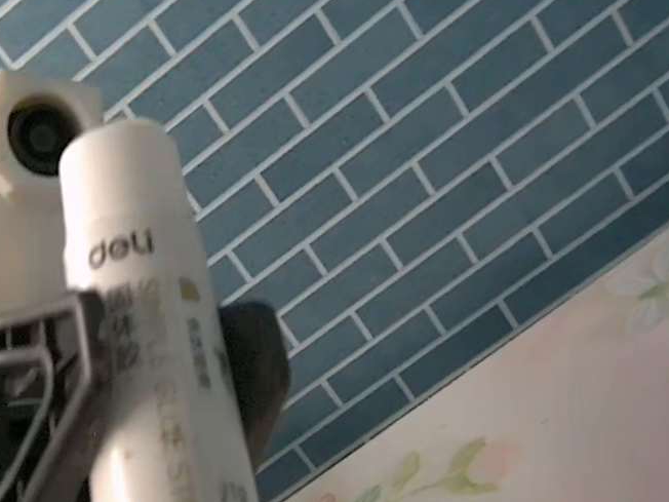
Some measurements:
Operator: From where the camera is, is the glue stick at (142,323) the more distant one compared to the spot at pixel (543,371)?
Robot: No
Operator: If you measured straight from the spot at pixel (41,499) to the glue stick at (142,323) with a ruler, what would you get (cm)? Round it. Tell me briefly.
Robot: 3cm
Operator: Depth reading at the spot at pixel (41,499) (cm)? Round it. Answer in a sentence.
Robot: That's 10cm.
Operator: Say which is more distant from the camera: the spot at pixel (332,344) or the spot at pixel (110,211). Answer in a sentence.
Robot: The spot at pixel (332,344) is the farther one.
